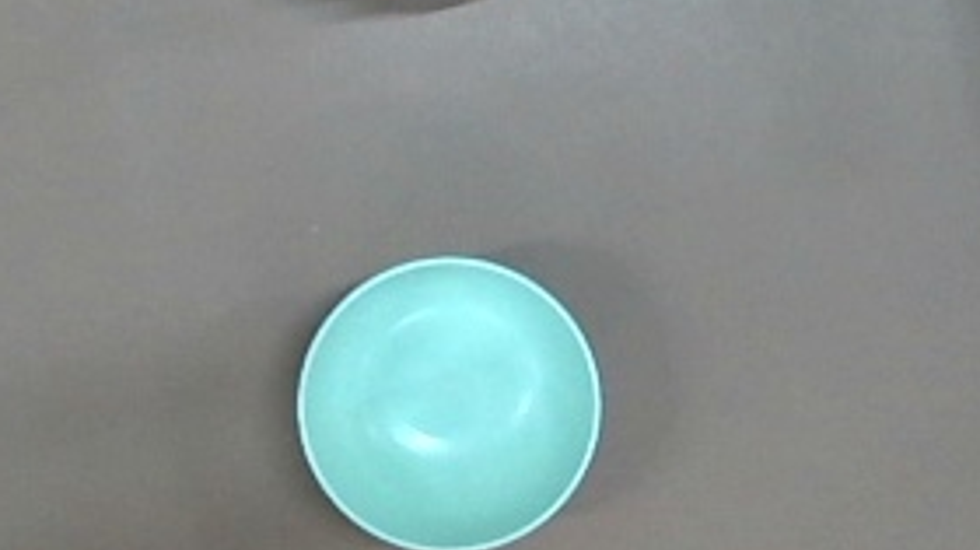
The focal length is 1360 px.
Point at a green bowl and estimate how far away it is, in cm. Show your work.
Pixel: (453, 408)
Edges: (306, 454), (591, 358)
Size in the image = sqrt((591 - 306)^2 + (454 - 358)^2) = 301 px
True size: about 13.7 cm
Distance = focal length * true size / size in the image = 1360 * 13.7 / 301 = 61.9 cm
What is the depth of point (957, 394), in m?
0.642
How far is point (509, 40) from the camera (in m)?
0.623
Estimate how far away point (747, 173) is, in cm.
63.0
